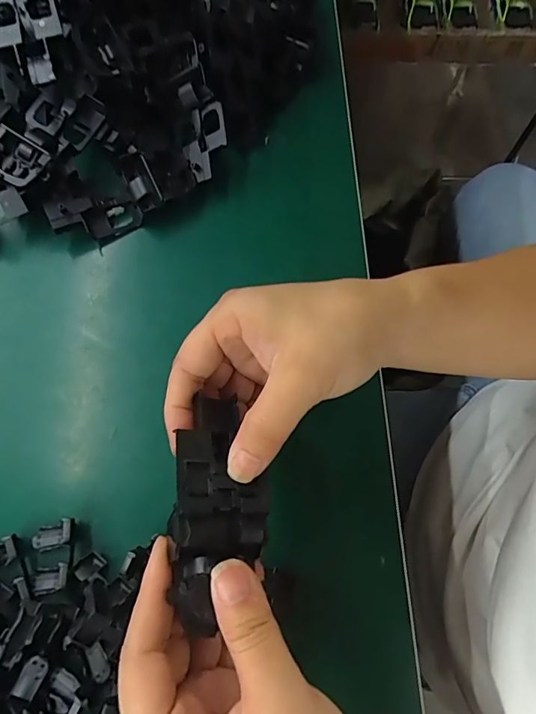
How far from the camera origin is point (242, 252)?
0.342 metres

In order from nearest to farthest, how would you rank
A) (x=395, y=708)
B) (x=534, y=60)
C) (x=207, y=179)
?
(x=395, y=708)
(x=207, y=179)
(x=534, y=60)

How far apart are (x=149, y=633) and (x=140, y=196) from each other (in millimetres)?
269

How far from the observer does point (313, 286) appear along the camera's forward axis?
217mm

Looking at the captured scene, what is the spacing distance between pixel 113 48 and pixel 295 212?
0.540ft

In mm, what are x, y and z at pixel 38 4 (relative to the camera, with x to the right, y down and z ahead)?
(-145, -223, 286)

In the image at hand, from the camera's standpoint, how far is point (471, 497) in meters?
0.343

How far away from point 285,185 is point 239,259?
0.237 feet

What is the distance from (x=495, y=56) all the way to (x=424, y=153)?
589 millimetres

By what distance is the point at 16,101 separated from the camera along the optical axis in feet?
1.038

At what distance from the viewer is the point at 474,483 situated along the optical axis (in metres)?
0.347

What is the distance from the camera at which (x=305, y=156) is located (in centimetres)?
36.3

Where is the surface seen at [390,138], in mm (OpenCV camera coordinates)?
(323, -576, 1192)

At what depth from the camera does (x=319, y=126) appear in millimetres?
368

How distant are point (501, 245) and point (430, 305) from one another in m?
0.465

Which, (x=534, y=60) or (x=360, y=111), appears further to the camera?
(x=360, y=111)

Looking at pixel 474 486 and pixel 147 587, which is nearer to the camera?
pixel 147 587

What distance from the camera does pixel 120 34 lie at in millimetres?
313

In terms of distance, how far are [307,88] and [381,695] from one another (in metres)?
0.419

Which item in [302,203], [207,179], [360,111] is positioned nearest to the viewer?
[207,179]

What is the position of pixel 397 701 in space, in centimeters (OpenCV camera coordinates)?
(6.4, 16.9, 22.2)

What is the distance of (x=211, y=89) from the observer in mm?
318
